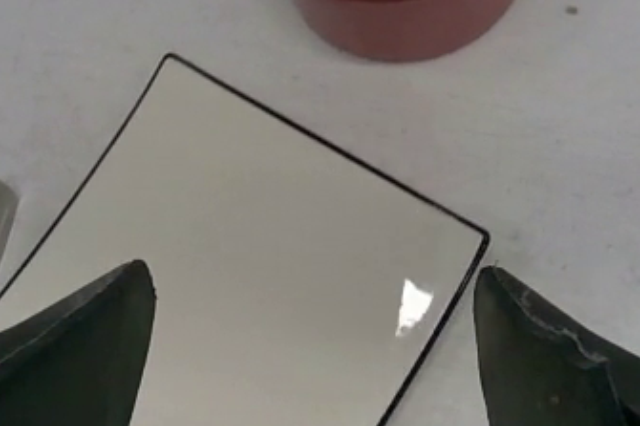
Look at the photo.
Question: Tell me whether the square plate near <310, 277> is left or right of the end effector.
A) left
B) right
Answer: A

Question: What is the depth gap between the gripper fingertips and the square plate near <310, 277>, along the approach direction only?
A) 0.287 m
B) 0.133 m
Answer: B

